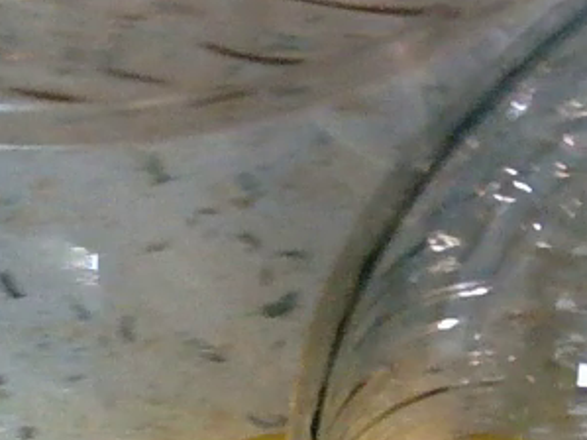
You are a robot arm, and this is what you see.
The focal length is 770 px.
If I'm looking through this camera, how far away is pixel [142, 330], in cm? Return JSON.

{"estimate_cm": 8.6}

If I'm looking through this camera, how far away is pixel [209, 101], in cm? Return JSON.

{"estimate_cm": 7.4}

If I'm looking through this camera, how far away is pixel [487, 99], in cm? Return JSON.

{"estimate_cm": 7.3}

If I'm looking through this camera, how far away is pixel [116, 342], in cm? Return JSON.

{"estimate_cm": 8.7}

